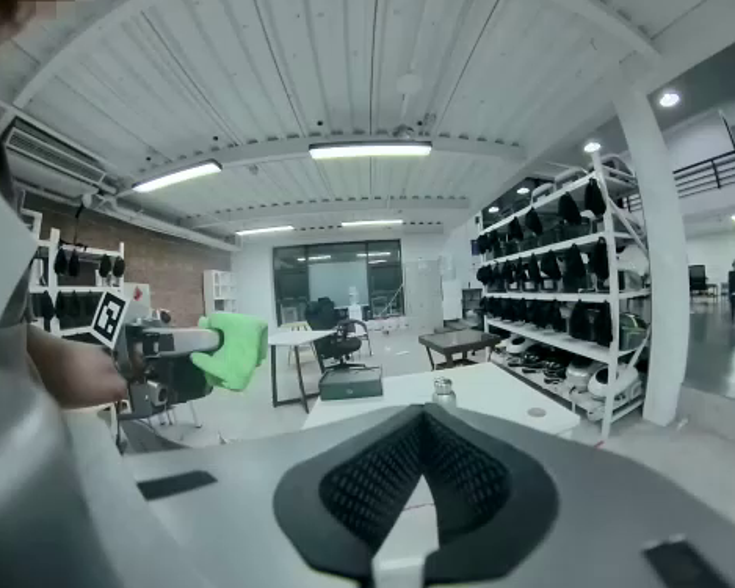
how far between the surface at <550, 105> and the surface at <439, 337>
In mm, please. around 2643 mm
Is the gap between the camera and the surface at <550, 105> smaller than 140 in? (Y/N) Y
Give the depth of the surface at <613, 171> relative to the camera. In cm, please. around 95.0 cm
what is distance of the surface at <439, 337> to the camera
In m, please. around 2.226 m
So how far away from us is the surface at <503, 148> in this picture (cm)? around 228.8 cm
